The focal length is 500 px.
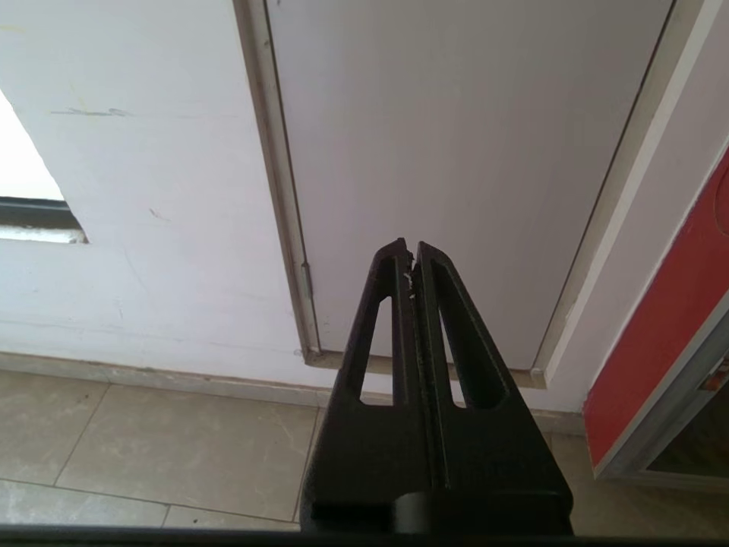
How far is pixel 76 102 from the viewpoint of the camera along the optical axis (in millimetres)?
730

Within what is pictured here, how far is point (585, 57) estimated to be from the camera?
0.616 meters

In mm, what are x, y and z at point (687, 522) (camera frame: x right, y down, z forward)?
(680, 524, 1021)

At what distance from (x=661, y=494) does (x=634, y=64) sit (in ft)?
3.029

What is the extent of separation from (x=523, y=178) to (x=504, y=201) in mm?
49

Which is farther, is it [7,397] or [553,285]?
[7,397]

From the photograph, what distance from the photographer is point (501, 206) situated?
78.9 centimetres

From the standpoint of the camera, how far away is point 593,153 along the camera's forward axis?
0.703 metres

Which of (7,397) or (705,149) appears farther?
(7,397)

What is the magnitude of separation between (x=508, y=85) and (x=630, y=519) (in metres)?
0.940

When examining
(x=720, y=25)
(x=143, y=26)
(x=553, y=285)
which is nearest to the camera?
(x=720, y=25)

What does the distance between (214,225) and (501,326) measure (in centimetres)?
58.8

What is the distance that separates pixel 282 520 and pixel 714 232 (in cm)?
96.0

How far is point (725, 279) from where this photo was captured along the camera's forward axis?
60.8 centimetres

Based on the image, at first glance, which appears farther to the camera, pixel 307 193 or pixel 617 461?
pixel 617 461

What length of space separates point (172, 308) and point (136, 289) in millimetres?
82

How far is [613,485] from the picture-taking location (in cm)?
108.0

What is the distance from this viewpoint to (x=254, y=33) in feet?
2.138

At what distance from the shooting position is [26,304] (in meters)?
1.114

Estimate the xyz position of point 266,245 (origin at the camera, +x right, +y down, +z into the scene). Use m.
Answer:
(-0.176, -0.052, 0.881)

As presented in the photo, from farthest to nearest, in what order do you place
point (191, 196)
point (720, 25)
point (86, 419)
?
point (86, 419), point (191, 196), point (720, 25)

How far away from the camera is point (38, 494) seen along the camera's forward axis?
1097 mm

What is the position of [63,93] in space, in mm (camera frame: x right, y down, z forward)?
(-444, -265, 722)
